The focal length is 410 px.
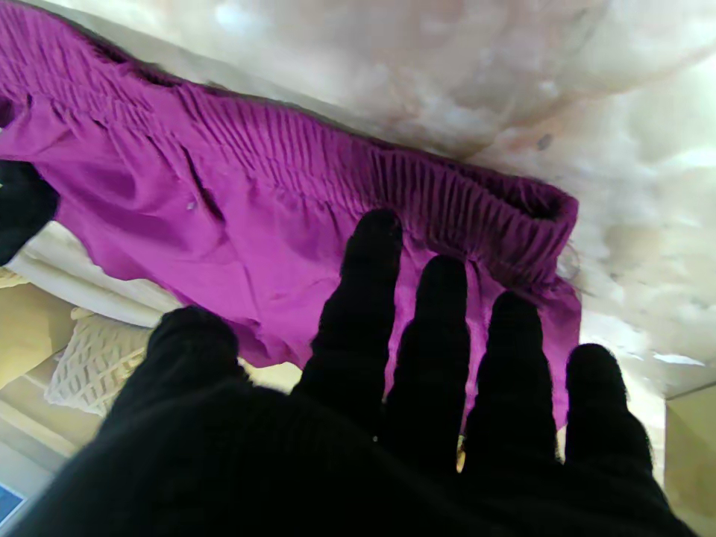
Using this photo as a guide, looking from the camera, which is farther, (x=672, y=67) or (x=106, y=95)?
(x=106, y=95)

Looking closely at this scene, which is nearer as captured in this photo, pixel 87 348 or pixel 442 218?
pixel 442 218

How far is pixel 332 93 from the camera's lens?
135 mm

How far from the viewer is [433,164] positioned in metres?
0.125

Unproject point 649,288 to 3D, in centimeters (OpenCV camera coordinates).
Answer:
(10.9, 0.7, 14.1)

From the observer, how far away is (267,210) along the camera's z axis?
17.6 centimetres

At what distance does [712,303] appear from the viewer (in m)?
0.133

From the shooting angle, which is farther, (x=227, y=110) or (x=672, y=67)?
(x=227, y=110)

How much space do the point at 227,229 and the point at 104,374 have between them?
720mm

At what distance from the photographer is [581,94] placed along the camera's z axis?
3.79 inches

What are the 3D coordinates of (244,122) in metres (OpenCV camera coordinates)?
(-0.039, -0.051, 0.146)

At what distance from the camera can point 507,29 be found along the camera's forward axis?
0.306 ft

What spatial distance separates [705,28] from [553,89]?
32mm

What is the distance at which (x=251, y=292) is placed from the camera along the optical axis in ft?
0.764

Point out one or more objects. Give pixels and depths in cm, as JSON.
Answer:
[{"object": "gathered waistband", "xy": [381, 159], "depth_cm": 13.1}]

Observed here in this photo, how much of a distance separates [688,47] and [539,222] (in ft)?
0.178

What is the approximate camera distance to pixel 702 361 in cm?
16.2

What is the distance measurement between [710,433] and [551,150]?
16.0 centimetres
